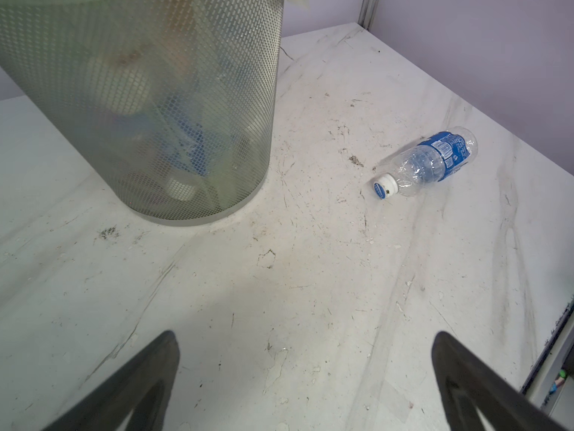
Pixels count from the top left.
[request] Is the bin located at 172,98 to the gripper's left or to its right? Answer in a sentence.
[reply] Relative to the gripper, the bin located at 172,98 is on the left.
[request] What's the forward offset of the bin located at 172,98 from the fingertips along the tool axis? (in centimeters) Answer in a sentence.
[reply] In the pointing direction, the distance still to close between the jaws and the bin located at 172,98 is 13.6 cm.
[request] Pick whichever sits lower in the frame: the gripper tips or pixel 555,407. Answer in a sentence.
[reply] Pixel 555,407 is lower in the frame.
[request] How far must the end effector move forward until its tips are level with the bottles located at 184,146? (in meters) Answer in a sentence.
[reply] Moving straight along its axis, the tool tip reaches the level of the bottles located at 184,146 after 0.160 m.
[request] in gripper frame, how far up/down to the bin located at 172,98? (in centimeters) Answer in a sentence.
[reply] The up/down move of the end effector in its own frame that lines it up with the bin located at 172,98 is 6.8 cm up.
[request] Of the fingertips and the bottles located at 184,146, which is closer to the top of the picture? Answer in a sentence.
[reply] The bottles located at 184,146 is nearer the top of the picture than the fingertips.
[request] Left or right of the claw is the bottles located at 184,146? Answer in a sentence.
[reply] The bottles located at 184,146 is positioned to the gripper's left.
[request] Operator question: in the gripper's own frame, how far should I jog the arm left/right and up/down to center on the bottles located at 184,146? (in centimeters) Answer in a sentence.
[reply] In gripper coordinates, pointing the fingers straight at the bottles located at 184,146 calls for a shift of 11.0 cm to the left and 2.9 cm up.
